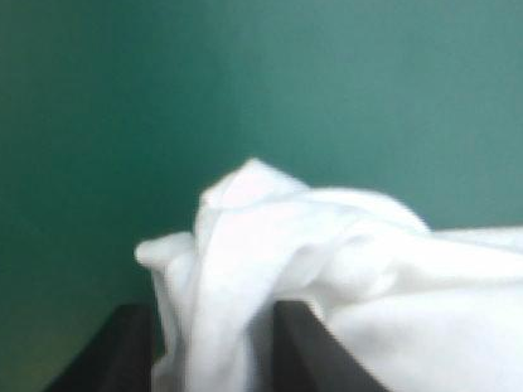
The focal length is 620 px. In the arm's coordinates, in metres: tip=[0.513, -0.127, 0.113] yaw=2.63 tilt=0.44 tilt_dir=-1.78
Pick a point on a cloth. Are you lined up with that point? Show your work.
Cloth: pixel (485, 327)
Spot straight below the gripper: (216, 346)
Offset right in the image ≈ 0.052 m
Offset up in the image ≈ 0.002 m
Image right, in the arm's axes = (cos(yaw), sin(yaw)) = (cos(2.63), sin(2.63)) = (-0.872, 0.490)
Image up, in the arm's axes = (-sin(yaw), cos(yaw)) = (-0.490, -0.872)
Move = offset right × image right + offset up × image up = 0.052 × (-0.872, 0.490) + 0.002 × (-0.490, -0.872) = (-0.046, 0.024) m
Target = tip + move = (0.513, -0.127) + (-0.046, 0.024) = (0.467, -0.103) m
Distance to move = √((-0.046)² + 0.024²) = 0.052 m
Lined up (within 0.02 m)? 0.052 ≥ 0.02, so no
